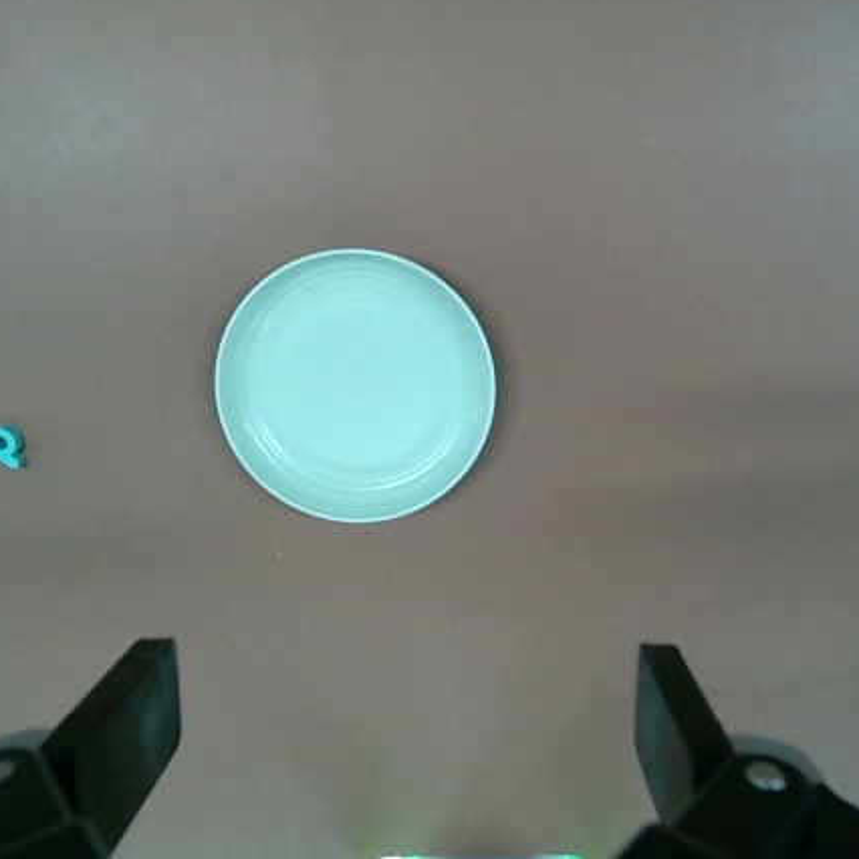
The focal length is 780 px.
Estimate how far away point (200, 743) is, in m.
0.645
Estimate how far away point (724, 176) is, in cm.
54.5
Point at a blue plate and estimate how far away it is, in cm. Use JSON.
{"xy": [355, 380], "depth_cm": 57.4}
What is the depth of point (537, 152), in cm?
54.4
